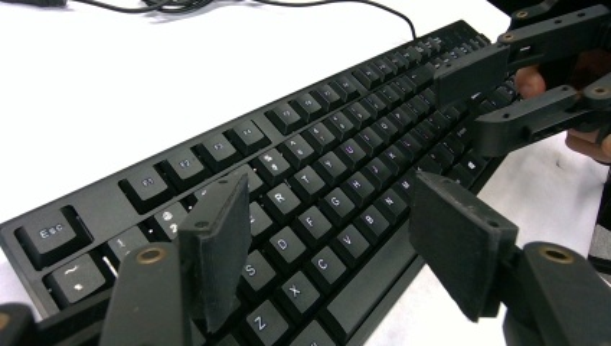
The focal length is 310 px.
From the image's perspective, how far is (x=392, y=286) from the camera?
157 mm

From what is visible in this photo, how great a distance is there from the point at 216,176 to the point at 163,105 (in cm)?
7.1

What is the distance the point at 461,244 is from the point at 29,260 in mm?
145

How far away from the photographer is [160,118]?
0.185 m

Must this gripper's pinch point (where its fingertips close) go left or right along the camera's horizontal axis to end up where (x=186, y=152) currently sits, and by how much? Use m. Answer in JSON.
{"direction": "left", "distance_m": 0.067}

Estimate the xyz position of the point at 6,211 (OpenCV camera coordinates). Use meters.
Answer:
(-0.130, 0.017, 0.135)

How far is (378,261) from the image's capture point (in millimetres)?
157

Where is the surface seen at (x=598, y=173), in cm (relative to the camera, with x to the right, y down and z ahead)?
(28.5, 0.0, 30.2)

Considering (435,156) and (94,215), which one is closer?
(94,215)

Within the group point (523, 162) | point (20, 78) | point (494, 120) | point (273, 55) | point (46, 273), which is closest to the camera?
point (46, 273)

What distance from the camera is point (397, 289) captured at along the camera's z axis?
0.156 metres

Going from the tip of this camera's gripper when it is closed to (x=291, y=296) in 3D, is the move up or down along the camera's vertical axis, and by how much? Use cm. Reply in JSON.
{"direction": "down", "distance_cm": 4.5}

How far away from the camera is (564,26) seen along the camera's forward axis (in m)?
0.164

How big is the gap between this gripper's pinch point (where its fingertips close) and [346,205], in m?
0.054

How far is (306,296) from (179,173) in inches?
3.13

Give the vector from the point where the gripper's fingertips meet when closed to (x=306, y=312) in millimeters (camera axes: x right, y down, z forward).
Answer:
(-9, 52, 19)

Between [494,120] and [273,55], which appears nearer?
[494,120]

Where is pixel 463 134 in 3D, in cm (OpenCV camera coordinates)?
(11.8, -2.9, 23.4)

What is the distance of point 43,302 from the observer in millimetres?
109

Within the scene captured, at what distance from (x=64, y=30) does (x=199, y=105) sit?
0.099m

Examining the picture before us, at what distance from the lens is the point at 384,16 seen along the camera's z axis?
0.338 meters

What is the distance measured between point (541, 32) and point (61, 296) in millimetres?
251

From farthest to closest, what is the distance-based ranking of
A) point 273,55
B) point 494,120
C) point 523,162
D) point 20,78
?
point 523,162 > point 273,55 > point 20,78 > point 494,120

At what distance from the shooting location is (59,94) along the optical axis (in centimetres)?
17.3

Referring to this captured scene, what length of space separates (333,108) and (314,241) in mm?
95

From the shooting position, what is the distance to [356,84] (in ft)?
0.745

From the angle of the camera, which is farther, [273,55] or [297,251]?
[273,55]
